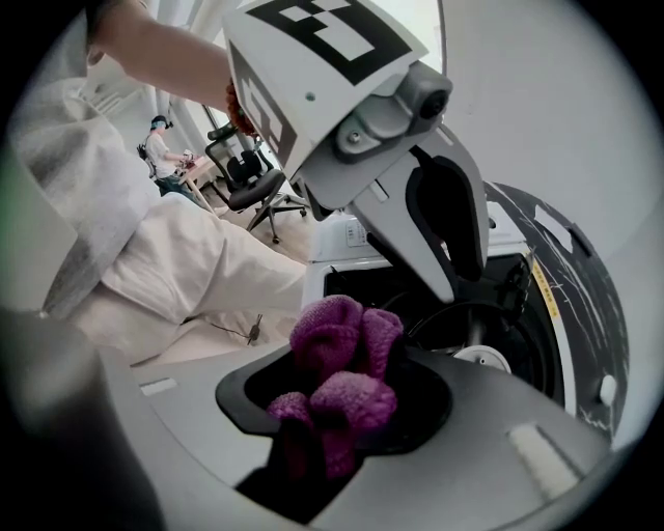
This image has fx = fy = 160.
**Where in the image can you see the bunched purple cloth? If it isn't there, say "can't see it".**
(337, 347)

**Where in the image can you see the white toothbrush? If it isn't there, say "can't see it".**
can't see it

